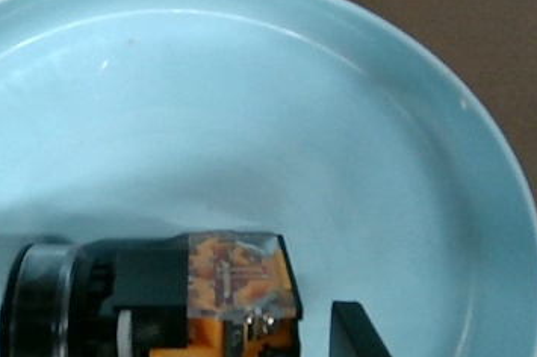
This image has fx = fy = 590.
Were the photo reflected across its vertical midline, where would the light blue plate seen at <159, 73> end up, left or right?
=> right
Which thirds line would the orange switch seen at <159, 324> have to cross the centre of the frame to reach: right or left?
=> right
